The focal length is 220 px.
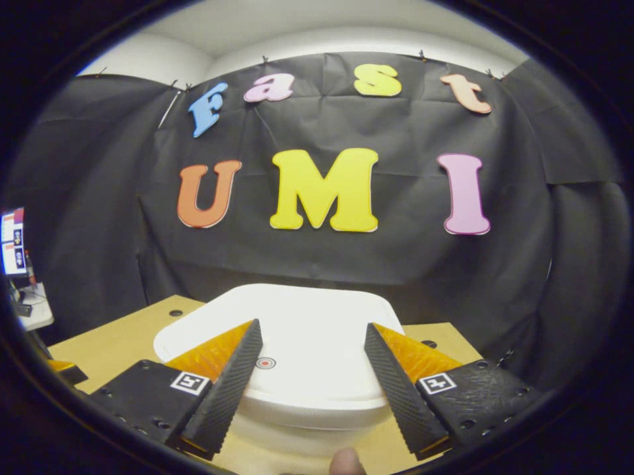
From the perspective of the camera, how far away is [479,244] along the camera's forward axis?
1.712 feet

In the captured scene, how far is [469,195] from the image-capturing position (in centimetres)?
51.6

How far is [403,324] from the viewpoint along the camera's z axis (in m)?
0.627

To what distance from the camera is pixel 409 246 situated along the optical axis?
1.928 ft

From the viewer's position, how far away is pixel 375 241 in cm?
61.8

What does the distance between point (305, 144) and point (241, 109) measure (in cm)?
40.4

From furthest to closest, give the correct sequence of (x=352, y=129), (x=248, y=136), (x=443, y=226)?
(x=248, y=136)
(x=352, y=129)
(x=443, y=226)

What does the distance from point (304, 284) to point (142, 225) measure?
2.875 ft

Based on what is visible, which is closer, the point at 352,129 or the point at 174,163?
the point at 352,129

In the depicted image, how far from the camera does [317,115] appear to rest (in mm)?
649

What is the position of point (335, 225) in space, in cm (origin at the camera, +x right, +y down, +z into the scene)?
(5.9, -4.3, 65.1)

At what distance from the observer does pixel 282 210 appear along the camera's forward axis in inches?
27.16

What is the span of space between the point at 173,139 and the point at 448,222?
4.169ft

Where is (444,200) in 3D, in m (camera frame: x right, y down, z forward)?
(0.388, -0.133, 0.549)

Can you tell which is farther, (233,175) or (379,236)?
(233,175)

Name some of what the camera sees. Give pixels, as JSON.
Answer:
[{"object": "bin lid", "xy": [292, 316]}]

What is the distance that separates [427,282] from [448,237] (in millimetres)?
172

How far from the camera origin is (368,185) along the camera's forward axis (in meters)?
0.619
